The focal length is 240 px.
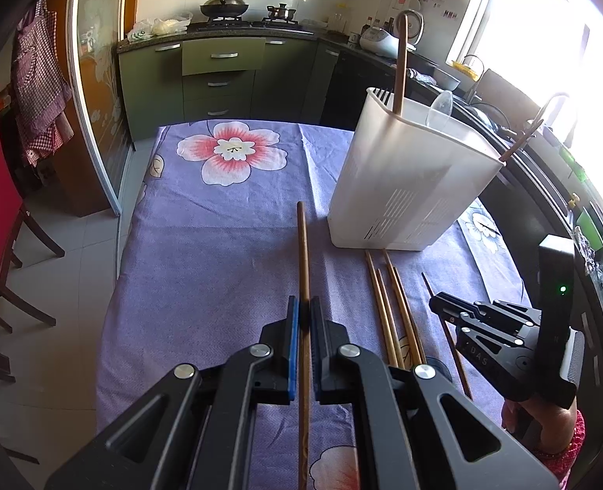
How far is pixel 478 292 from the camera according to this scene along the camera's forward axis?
0.859 feet

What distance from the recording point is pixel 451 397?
50 millimetres

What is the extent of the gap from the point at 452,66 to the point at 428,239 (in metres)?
1.466

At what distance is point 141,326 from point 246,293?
0.336 feet

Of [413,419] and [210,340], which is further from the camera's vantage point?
[210,340]

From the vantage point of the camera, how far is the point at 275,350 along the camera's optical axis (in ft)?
0.266

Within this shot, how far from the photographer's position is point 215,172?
291mm

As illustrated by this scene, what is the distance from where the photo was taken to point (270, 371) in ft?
0.237

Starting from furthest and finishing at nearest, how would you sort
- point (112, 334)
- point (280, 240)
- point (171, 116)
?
point (171, 116), point (280, 240), point (112, 334)

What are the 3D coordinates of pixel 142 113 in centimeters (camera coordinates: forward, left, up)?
(111.7, 101.6, 83.6)

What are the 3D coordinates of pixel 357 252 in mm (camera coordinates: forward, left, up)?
(258, -61, -8)

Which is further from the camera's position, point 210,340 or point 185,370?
point 210,340

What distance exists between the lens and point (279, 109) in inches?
60.51

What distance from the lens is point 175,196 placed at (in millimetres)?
256

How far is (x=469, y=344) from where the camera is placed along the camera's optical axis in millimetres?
138

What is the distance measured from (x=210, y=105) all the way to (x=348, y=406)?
1670mm

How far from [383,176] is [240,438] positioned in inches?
7.04
